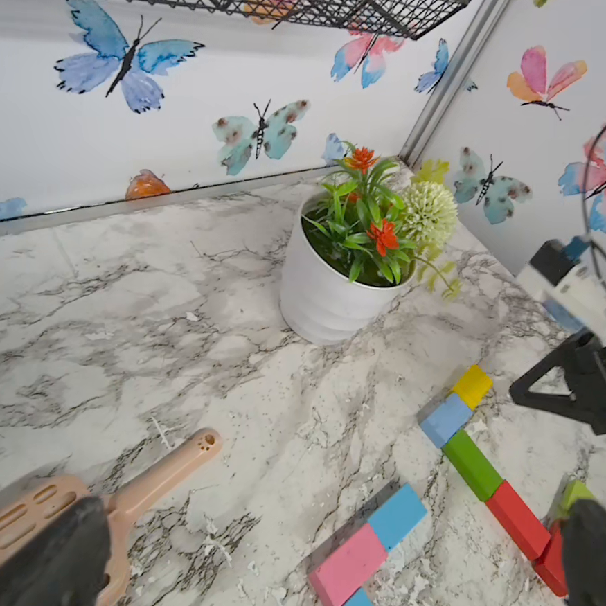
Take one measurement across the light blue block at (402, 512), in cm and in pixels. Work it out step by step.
Physical span ≈ 5.0 cm
Opposite edges: (377, 536), (419, 498)
Span in the image = sqrt((419 - 377)^2 + (536 - 498)^2) = 57 px
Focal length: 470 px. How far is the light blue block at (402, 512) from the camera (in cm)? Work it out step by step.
Depth = focal length * physical span / span in the image = 470 * 5.0 / 57 = 41.2 cm
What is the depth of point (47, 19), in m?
0.382
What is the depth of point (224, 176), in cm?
64.7
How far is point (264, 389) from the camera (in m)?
0.446
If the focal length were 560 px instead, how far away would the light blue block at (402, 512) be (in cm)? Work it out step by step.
Depth = focal length * physical span / span in the image = 560 * 5.0 / 57 = 49.1 cm
